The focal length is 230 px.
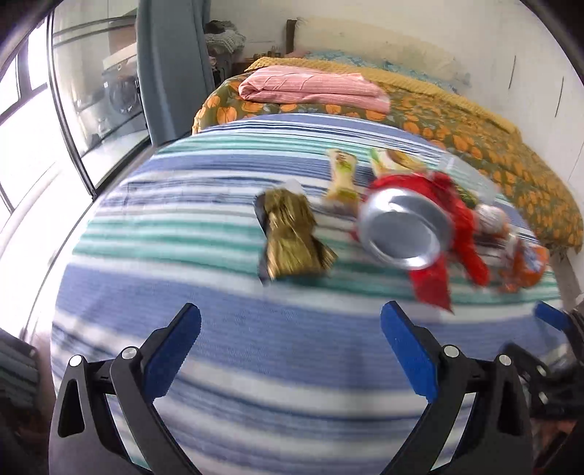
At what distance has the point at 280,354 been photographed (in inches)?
4.88

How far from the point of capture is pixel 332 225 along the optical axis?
0.196m

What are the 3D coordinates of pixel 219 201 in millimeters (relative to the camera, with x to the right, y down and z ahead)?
(-73, -44, 214)

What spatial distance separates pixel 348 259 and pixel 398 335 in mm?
89

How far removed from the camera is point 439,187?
99 millimetres

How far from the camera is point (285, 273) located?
14.1 centimetres

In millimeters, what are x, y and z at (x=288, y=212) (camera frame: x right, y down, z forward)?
(-2, -24, 164)

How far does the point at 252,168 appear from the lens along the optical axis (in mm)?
253

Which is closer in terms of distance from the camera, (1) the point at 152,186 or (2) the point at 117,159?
(1) the point at 152,186

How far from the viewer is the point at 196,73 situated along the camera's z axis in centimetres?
124.3

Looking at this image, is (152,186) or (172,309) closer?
(172,309)

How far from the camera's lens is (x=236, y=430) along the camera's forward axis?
0.090m

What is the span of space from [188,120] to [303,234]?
176.3 cm

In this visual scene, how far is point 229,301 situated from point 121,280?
0.104 metres

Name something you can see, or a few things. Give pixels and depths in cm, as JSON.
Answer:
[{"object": "gold wrapper", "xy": [292, 234], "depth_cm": 15.6}]

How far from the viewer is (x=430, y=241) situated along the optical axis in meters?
0.115

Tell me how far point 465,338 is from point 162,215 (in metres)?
0.297

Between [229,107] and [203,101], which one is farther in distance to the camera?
[203,101]
